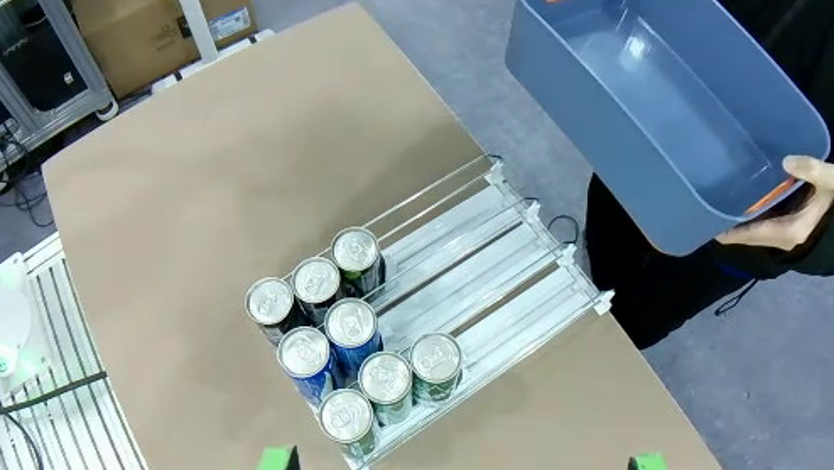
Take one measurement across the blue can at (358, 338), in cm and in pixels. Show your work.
Actual size ≈ 4.6 cm
Edge pixels: (333, 345), (379, 334)
Apparent size = sqrt((379 - 333)^2 + (345 - 334)^2) = 47 px
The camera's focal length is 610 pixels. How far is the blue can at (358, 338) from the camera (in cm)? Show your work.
Depth = focal length * actual size / apparent size = 610 * 4.6 / 47 = 59.7 cm
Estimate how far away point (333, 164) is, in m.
0.820
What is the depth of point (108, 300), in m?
0.734
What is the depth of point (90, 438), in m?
0.792
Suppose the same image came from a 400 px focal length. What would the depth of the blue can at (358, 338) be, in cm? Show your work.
Depth = focal length * actual size / apparent size = 400 * 4.6 / 47 = 39.1 cm
